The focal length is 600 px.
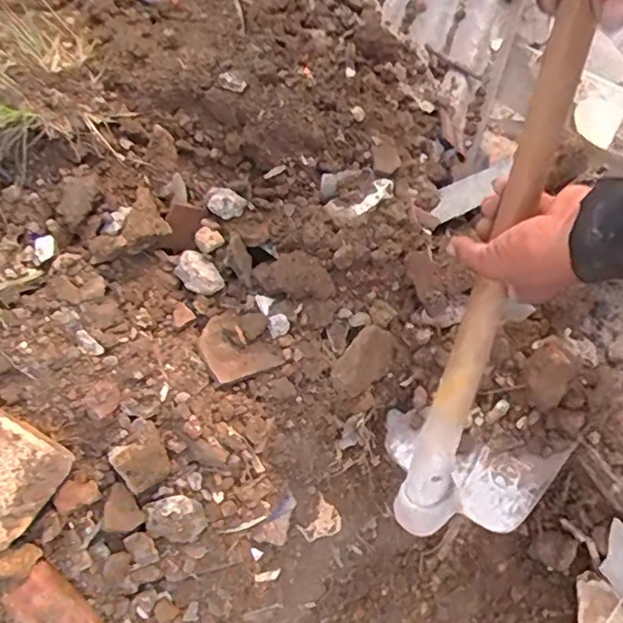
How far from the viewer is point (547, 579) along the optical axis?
88.8 centimetres

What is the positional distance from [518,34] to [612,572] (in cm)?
84.9

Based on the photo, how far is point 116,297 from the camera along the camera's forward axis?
2.305 feet

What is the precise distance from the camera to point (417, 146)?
2.851 ft

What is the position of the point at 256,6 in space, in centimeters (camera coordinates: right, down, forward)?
(-8.1, -44.5, 87.8)

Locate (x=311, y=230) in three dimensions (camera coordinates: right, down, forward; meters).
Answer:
(0.001, -0.103, 0.763)

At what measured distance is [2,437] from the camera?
61.1cm

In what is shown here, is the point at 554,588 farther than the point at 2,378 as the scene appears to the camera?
Yes

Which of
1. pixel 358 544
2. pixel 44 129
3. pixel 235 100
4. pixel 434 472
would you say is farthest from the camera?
pixel 358 544

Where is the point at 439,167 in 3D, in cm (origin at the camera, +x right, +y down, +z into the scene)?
(18.6, -20.9, 87.4)

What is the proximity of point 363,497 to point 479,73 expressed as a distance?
69.5cm

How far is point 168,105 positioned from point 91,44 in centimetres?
11.5

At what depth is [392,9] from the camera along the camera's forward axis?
0.981 m

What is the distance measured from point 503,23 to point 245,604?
978mm

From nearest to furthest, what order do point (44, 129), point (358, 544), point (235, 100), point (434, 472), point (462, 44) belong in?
1. point (434, 472)
2. point (44, 129)
3. point (235, 100)
4. point (358, 544)
5. point (462, 44)

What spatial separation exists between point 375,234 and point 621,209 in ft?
1.410

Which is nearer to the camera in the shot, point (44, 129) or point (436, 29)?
point (44, 129)

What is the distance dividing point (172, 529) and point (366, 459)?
0.269 metres

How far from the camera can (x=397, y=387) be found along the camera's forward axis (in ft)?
2.636

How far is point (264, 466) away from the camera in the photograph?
72.2cm

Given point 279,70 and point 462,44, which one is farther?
point 462,44

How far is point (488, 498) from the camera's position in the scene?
0.663 m

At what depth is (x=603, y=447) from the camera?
0.823m
